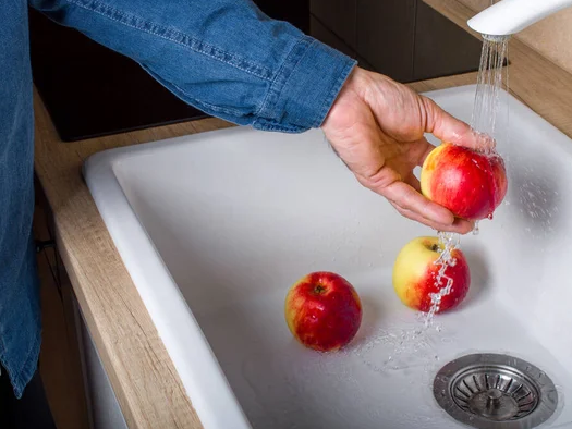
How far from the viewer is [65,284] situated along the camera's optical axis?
102 cm

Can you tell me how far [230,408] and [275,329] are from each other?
0.38m

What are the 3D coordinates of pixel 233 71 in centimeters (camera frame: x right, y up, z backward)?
(-5, 13, -83)

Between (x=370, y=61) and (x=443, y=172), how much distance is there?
0.38m

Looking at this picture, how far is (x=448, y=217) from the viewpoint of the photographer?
854mm

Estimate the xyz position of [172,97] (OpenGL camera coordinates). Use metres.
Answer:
(-0.14, 0.15, -1.13)

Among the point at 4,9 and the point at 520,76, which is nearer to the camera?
the point at 4,9

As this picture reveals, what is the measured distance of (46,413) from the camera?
3.39 ft

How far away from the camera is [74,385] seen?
1.18m

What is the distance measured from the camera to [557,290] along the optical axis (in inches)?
37.1

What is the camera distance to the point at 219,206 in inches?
40.4

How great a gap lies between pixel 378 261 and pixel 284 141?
192 mm

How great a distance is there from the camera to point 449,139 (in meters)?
0.88

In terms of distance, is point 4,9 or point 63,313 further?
point 63,313

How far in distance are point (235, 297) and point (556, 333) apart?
36 centimetres

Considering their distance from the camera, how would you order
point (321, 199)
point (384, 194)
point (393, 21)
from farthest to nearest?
point (393, 21), point (321, 199), point (384, 194)

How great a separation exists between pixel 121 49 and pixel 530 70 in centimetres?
51

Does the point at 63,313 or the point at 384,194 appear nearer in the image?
the point at 384,194

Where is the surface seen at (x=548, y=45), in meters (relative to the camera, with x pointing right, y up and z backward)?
(0.33, 0.21, -1.10)

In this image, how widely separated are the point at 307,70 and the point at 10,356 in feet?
1.31

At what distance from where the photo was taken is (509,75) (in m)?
1.08

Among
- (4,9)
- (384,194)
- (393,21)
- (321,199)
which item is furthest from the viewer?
(393,21)

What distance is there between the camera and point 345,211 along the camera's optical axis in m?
1.07
